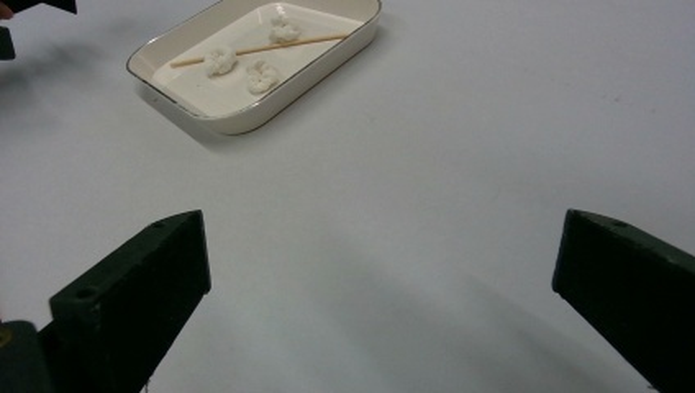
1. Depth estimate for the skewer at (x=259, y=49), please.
Depth: 10.3 inches.
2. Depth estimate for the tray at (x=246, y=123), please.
Depth: 7.8 inches.
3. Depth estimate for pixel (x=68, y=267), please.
Depth: 6.6 inches.
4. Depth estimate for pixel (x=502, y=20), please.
Depth: 9.1 inches.
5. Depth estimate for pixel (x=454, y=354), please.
Depth: 4.4 inches.
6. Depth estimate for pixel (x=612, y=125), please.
Depth: 6.2 inches.
